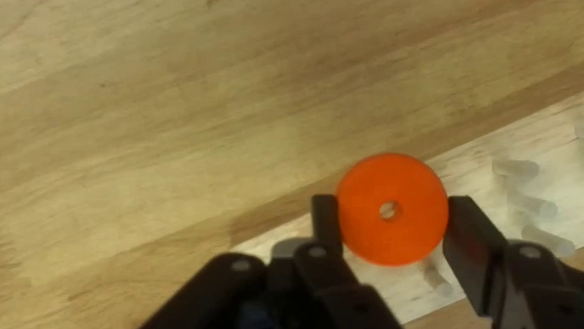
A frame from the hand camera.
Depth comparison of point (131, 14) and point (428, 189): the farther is point (131, 14).
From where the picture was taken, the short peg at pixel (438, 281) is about 0.202 m away.
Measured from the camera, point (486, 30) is 0.200 m away.
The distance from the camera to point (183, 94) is 0.204 m.
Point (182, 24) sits 0.203 m from the camera.
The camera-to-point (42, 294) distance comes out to 0.209 m.
